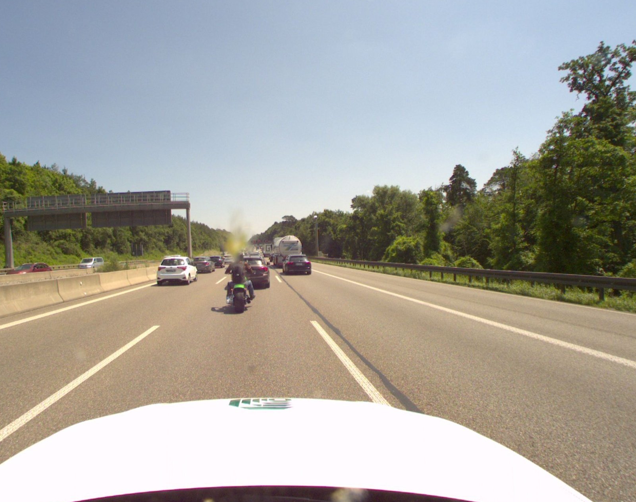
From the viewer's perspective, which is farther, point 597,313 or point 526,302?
point 526,302

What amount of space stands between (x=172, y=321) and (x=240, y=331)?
214 centimetres

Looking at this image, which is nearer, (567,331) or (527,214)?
(567,331)

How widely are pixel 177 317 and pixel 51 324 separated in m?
2.91

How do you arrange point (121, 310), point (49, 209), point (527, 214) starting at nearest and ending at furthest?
point (121, 310)
point (527, 214)
point (49, 209)

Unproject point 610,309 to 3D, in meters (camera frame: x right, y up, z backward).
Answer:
(7.16, -1.45, -10.99)

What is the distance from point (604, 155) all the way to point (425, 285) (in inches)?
706

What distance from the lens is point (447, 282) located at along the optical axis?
19551mm

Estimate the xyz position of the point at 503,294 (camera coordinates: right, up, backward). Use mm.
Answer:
(6164, -1485, -14382)

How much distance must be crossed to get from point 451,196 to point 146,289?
75566mm

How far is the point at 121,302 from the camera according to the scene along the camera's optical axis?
39.7 feet

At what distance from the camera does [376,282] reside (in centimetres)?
1995

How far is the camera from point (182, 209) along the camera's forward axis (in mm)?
42738

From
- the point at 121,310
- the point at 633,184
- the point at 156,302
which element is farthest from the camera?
the point at 633,184

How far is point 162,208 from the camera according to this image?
41.8 m

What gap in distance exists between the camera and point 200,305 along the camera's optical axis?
11333 mm

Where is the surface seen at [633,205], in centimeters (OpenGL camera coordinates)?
(1814, 264, -2603)

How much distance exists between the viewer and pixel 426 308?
10853mm

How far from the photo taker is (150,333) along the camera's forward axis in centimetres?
720

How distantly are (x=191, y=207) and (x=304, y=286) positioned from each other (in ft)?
98.1

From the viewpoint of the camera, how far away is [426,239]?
48.8 meters

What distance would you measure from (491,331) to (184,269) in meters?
14.8

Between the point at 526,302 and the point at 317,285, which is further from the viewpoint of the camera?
the point at 317,285
